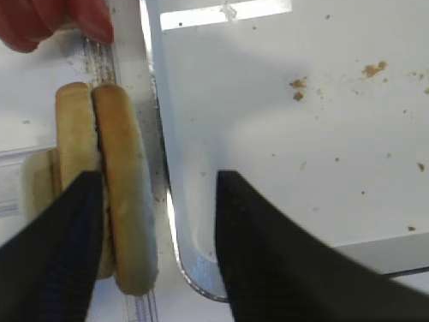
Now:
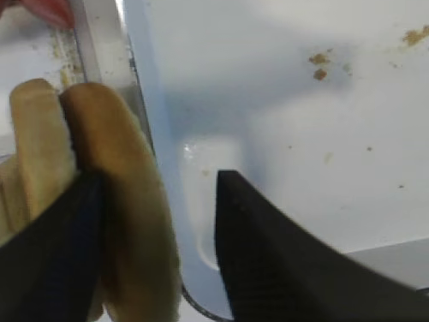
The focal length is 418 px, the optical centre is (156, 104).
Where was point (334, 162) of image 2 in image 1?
[309, 169]
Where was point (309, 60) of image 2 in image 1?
[289, 84]
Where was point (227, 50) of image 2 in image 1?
[225, 73]
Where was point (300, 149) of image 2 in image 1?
[282, 157]
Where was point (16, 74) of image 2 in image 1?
[53, 83]
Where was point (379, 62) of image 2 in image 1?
[344, 89]
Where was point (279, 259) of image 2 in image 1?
on the gripper
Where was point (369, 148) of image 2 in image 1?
[336, 159]
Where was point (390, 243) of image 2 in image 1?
[356, 242]
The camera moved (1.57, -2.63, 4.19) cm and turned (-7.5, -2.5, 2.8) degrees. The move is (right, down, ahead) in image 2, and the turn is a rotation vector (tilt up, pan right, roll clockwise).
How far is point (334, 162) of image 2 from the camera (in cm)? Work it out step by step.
In image 1: (309, 169)
Lens distortion: small
With the camera's turn undone = (309, 169) rotated by (7.5, 2.5, -2.8) degrees = (330, 106)
Shift in y = 106 - 162 = -56 px
Pixels from centre = 106 - 104 = 2 px
Depth = (focal length * move down - pixels from centre * move ahead) / shift = (418 * (-2.63) - 2 * 4.19) / (-56) = (-1099.34 - 8.38) / (-56) = -1107.72 / (-56) = 19.8 cm
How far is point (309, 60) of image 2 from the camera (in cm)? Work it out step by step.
In image 1: (289, 84)
Lens distortion: small
With the camera's turn undone = (289, 84) rotated by (7.5, 2.5, -2.8) degrees = (309, 21)
Shift in y = 21 - 60 = -39 px
Pixels from centre = 21 - 104 = -83 px
Depth = (focal length * move down - pixels from centre * move ahead) / shift = (418 * (-2.63) - (-83) * 4.19) / (-39) = (-1099.34 - (-347.77)) / (-39) = -751.57 / (-39) = 19.3 cm
